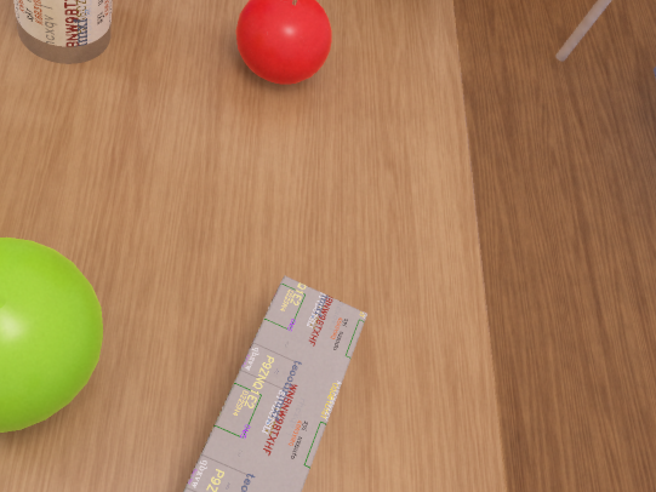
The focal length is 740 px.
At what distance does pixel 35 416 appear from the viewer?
30.8cm

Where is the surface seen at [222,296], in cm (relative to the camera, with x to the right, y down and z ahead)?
(-5.7, 2.7, 40.1)

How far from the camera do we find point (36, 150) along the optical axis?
41.3 centimetres

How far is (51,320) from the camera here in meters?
0.299

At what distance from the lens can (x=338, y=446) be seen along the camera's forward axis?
379mm

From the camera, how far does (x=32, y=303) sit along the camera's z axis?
29.7 cm

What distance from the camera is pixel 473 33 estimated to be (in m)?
1.936

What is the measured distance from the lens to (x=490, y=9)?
2002mm

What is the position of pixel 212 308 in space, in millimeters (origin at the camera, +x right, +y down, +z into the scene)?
(-61, 33, 397)

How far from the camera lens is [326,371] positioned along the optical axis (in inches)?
14.13

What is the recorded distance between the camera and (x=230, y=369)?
38.4 cm
